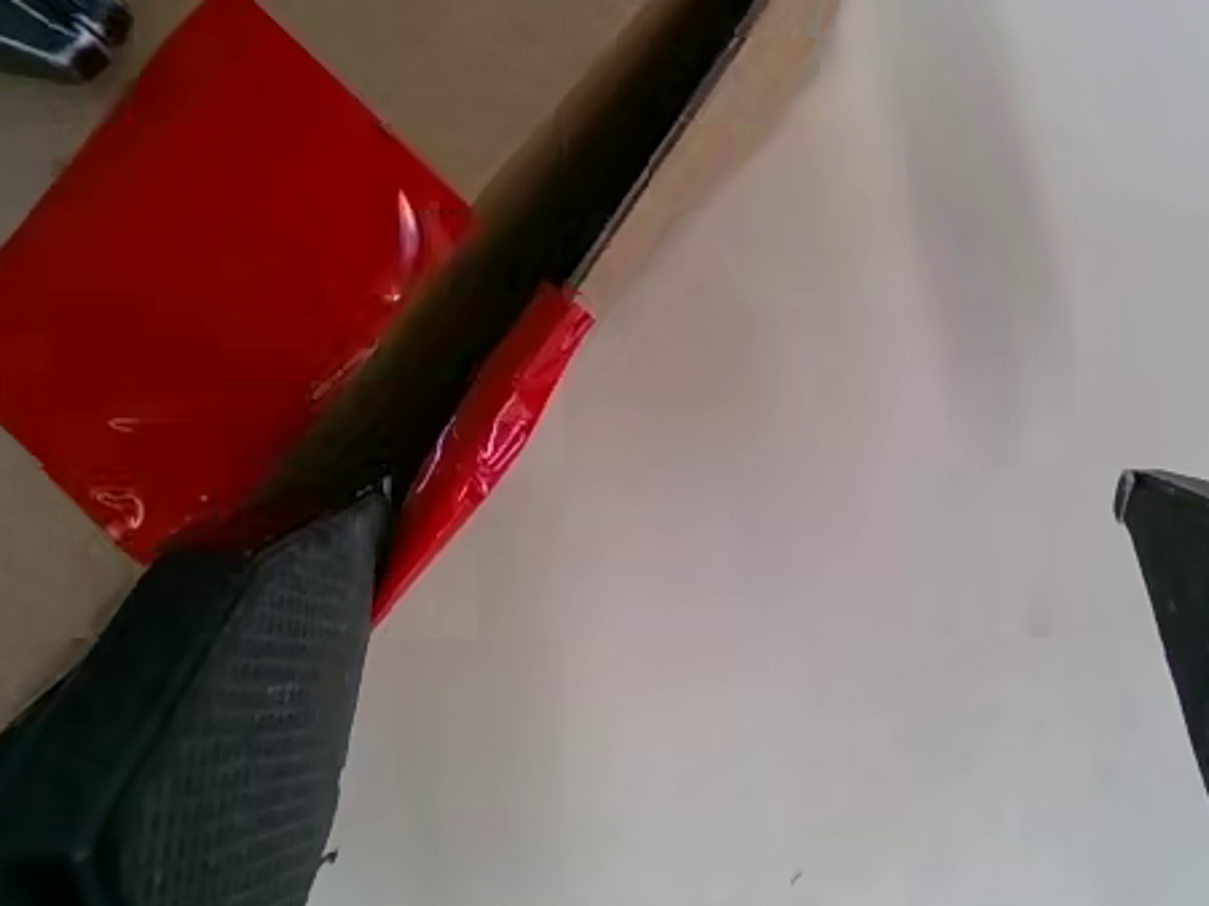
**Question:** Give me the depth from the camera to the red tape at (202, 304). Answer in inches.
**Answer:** Roughly 3.7 inches.

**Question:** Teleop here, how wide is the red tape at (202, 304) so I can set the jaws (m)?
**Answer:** The red tape at (202, 304): about 0.043 metres.

